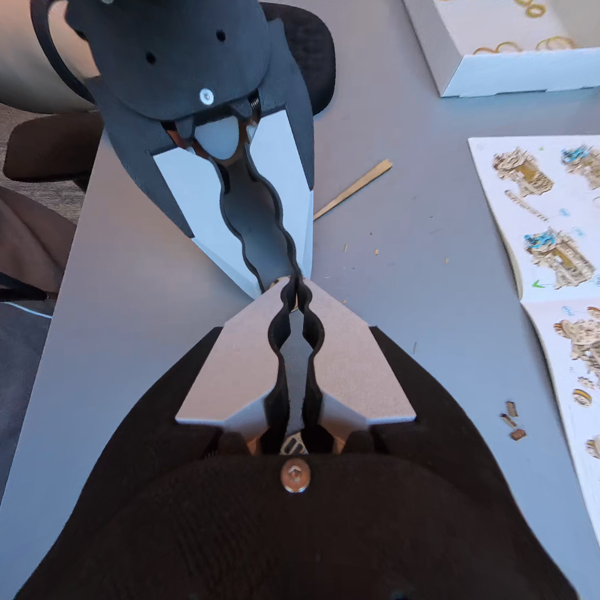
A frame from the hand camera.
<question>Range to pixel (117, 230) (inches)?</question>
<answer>7.5 in</answer>
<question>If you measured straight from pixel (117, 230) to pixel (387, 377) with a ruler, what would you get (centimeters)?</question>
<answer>21.3 cm</answer>
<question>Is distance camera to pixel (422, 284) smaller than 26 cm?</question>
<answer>Yes</answer>
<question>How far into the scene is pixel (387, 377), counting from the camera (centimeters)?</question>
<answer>7.6 cm</answer>
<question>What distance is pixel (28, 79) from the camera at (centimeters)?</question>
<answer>19.0 cm</answer>
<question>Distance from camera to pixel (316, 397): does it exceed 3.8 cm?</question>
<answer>Yes</answer>
